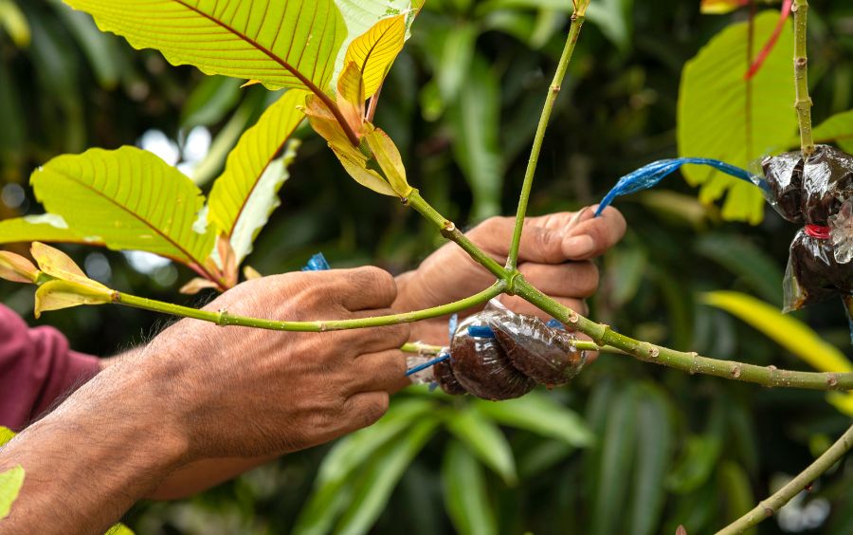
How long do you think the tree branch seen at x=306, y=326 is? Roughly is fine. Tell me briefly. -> About 17 cm.
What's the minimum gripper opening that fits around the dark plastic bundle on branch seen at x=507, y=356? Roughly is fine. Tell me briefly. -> Roughly 4 cm.
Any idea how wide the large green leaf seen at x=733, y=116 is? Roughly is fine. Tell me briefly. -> Looks like 7 cm.
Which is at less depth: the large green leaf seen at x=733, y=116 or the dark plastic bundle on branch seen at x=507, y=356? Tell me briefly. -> The closer one is the dark plastic bundle on branch.
